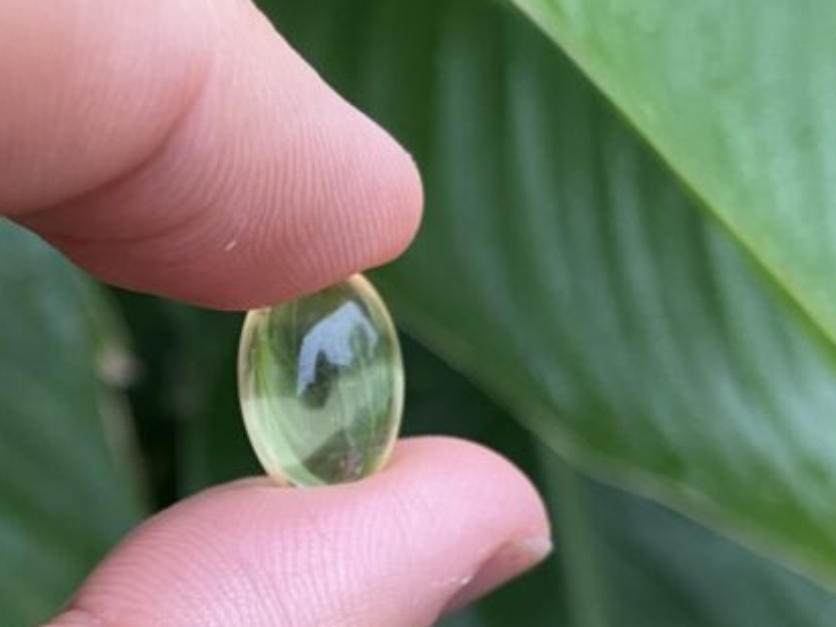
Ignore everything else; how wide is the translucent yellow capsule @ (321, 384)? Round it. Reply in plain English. Close to 1 cm.
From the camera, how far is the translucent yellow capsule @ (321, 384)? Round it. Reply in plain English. About 12 cm from the camera.
